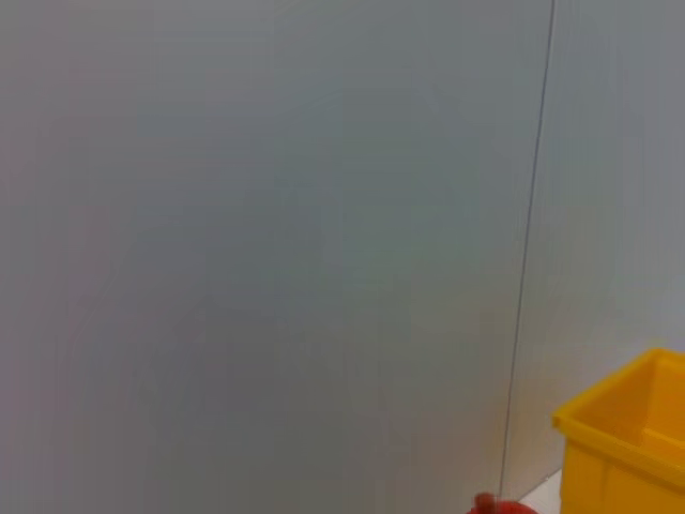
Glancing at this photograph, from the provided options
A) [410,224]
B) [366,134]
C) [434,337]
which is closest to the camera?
[366,134]

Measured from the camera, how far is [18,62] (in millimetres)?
189

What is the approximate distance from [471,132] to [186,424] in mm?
201

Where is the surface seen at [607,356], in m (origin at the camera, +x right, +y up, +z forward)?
(0.220, -0.078, 0.532)

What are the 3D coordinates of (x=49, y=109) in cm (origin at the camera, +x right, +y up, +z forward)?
(-8.6, 4.5, 19.8)

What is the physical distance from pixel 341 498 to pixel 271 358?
10.6 cm

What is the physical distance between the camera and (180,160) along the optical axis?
0.231 metres

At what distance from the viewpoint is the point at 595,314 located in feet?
1.634

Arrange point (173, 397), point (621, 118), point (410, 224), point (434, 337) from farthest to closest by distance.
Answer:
point (621, 118), point (434, 337), point (410, 224), point (173, 397)

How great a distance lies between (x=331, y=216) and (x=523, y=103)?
149 mm

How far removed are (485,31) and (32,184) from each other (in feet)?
0.752

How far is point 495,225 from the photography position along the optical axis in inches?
14.82

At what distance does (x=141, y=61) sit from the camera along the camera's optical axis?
214mm

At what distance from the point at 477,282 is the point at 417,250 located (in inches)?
2.48

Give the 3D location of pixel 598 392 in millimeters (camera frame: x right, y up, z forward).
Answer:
(160, -81, 400)

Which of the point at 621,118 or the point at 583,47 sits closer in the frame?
the point at 583,47

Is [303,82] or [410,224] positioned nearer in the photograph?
[303,82]

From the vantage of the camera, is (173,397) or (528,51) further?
(528,51)

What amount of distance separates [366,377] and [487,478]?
0.169 meters

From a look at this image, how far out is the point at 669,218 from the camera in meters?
0.552

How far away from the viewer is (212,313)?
10.13 inches

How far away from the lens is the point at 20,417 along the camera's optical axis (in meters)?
0.216

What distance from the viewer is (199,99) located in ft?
0.757
